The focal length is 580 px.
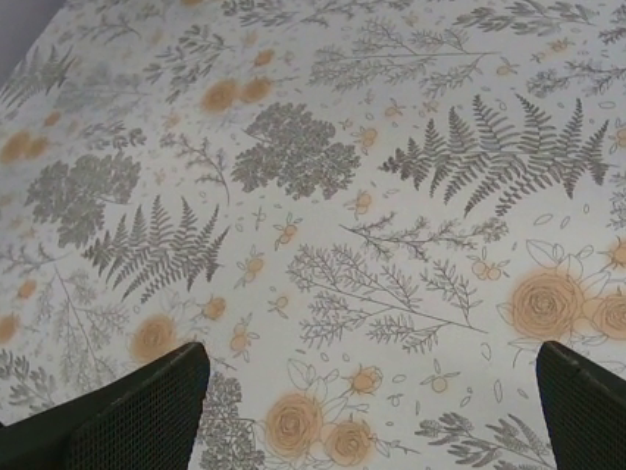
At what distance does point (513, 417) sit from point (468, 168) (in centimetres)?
17.2

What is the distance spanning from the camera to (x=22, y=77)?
30.13 inches

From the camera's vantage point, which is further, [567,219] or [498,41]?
[498,41]

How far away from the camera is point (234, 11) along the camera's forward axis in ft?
2.033

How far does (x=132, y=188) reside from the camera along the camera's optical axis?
1.811ft

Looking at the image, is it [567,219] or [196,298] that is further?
[196,298]

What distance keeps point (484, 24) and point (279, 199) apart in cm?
20.9

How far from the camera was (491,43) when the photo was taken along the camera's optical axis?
436 mm

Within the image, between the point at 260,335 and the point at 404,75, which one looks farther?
the point at 404,75

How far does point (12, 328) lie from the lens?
536 mm

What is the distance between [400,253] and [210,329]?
0.151 m

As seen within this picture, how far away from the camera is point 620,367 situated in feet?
0.931

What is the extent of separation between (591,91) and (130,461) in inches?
14.71

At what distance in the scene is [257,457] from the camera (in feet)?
1.180

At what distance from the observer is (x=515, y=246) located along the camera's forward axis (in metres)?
0.346

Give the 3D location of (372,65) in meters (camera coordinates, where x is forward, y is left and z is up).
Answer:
(0.485, -0.050, 0.139)

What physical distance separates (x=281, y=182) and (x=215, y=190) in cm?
6.5

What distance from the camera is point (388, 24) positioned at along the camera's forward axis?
19.70 inches

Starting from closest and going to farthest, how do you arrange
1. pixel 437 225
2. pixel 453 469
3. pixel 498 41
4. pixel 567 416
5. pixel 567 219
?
pixel 567 416
pixel 453 469
pixel 567 219
pixel 437 225
pixel 498 41

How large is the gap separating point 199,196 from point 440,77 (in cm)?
22.1

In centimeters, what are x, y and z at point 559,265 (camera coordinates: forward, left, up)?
(32.7, -14.5, -1.7)

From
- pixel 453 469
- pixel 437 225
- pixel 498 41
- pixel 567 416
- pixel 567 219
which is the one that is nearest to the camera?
pixel 567 416

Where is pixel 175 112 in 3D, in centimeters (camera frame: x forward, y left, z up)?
(58.0, 13.0, 11.6)
